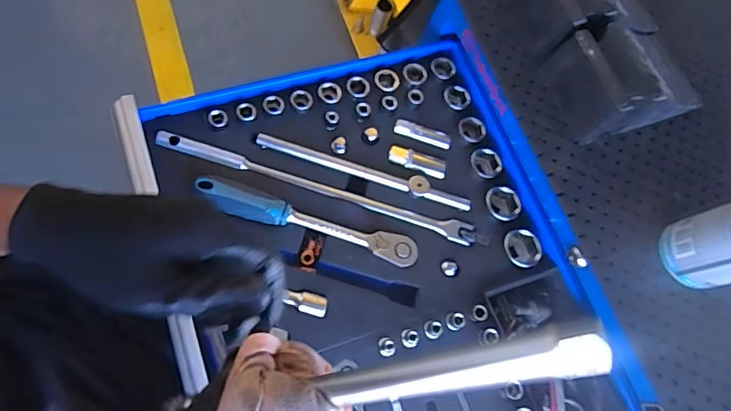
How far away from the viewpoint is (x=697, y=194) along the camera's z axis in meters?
0.55

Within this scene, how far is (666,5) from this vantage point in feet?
2.07

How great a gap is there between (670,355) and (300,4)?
1.56 meters

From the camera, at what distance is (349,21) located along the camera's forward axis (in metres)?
1.67

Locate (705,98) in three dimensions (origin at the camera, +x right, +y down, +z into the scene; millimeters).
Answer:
(379, -121, 596)

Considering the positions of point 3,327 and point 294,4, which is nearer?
point 3,327

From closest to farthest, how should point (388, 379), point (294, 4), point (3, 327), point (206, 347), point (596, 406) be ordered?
point (388, 379)
point (206, 347)
point (3, 327)
point (596, 406)
point (294, 4)

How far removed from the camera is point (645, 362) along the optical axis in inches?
18.75

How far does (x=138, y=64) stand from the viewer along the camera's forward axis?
5.092 ft

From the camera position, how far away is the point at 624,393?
1.677ft

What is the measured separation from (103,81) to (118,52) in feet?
0.36

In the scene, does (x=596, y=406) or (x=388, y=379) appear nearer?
(x=388, y=379)

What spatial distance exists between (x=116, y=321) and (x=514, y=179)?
45.0 centimetres

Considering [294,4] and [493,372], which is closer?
[493,372]

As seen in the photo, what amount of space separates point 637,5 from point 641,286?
0.33 m

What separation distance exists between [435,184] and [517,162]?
99mm

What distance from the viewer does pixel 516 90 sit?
1.781ft

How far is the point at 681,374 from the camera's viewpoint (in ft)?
1.57

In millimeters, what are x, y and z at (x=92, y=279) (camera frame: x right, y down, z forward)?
(-158, 43, 280)

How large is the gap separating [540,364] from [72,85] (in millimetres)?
1766

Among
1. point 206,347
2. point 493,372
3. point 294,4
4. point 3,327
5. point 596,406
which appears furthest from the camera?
point 294,4

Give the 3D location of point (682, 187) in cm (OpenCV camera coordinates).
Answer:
(32.3, -1.9, 54.6)

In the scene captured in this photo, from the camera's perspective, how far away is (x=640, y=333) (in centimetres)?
48.1
